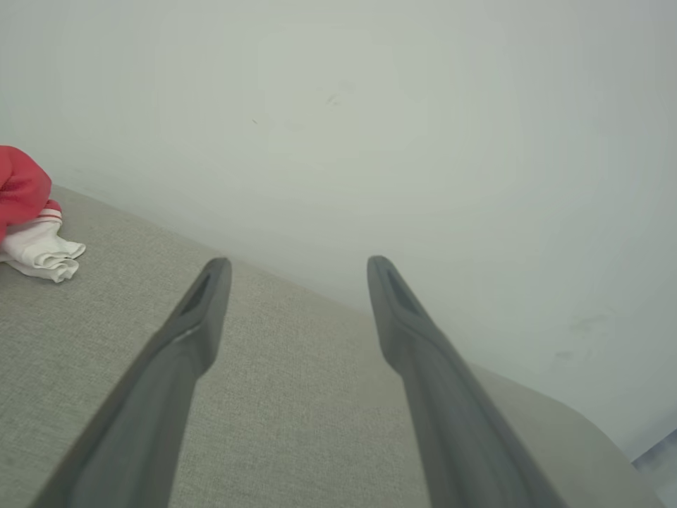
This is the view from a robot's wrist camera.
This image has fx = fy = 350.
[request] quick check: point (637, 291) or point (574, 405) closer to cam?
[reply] Point (637, 291).
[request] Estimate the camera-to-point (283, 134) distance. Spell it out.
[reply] Fifty-nine centimetres.
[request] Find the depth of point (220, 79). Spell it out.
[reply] Fifty-five centimetres.
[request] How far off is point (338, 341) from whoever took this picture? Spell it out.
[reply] Forty-three centimetres.
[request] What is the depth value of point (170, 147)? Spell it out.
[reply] Fifty-nine centimetres.
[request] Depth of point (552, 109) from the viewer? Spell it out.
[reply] Sixty-one centimetres.
